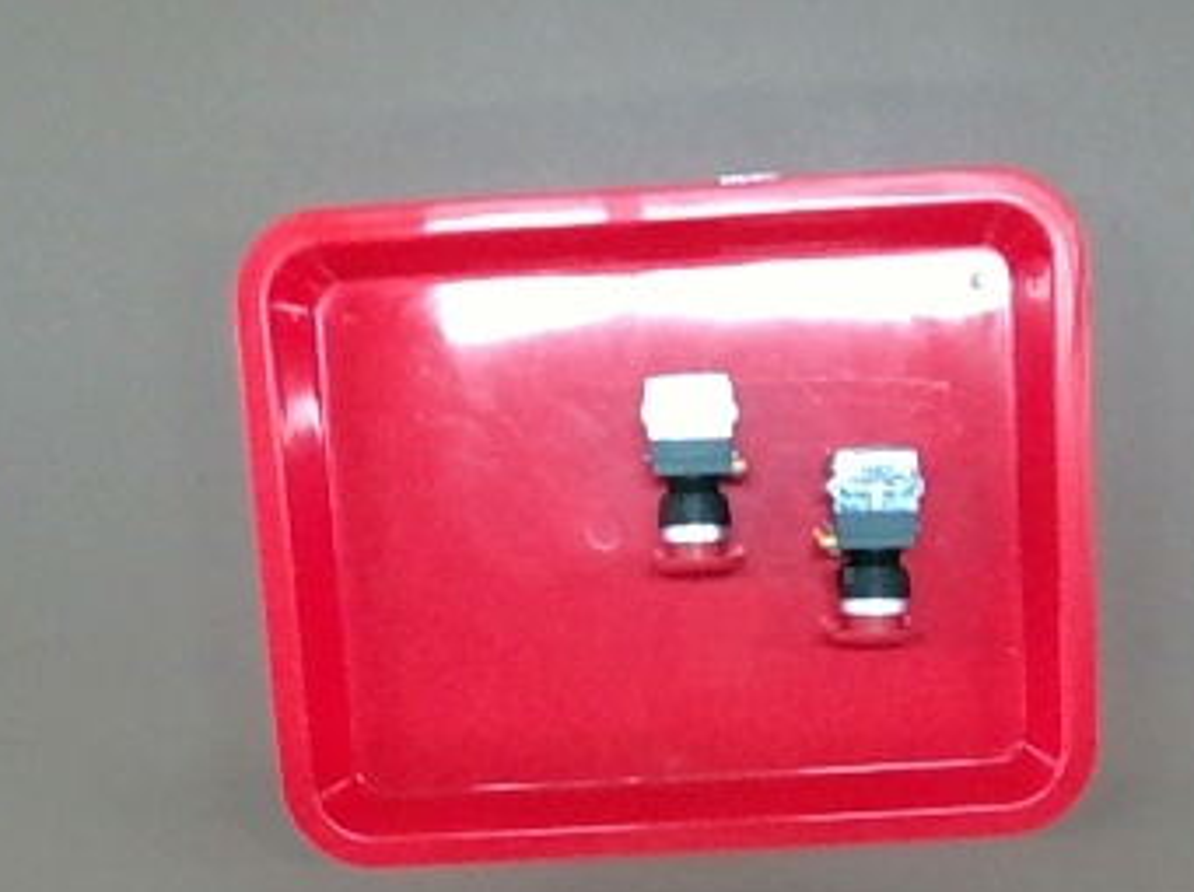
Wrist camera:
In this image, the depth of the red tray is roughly 57.7 centimeters.
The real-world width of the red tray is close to 32.9 centimeters.
